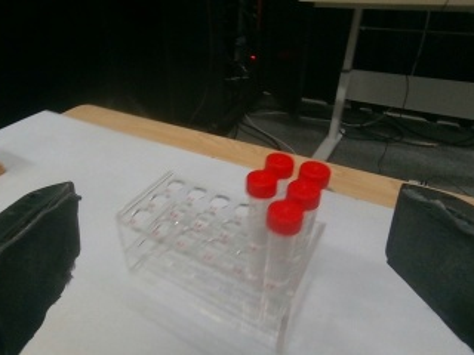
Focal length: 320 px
the red cap seen at (286,215) width, estimated: 20 millimeters
the red cap seen at (286,215) depth from viewpoint: 182 millimeters
